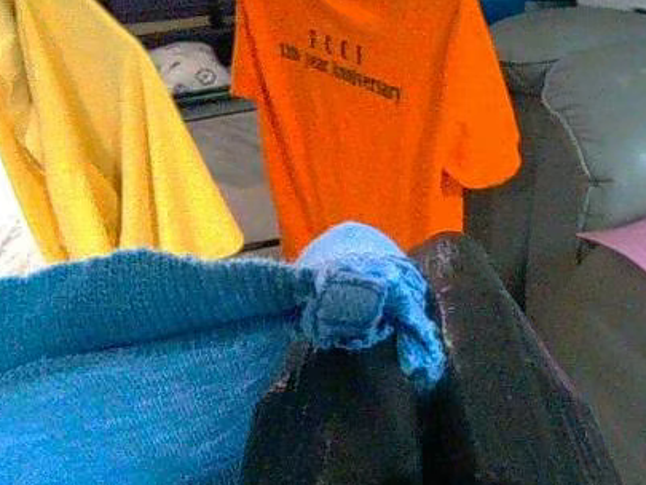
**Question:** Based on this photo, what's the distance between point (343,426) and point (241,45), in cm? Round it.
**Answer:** 93

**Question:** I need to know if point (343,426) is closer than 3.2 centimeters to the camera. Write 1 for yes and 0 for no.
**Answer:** 0

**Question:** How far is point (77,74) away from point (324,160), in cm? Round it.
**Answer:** 36

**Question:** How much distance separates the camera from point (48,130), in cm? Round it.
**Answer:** 75

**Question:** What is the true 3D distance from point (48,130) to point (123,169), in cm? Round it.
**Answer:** 10

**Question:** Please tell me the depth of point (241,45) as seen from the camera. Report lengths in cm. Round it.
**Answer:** 93

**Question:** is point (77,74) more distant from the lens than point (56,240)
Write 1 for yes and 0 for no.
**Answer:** 0

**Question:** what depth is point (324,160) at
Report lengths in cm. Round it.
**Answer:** 94

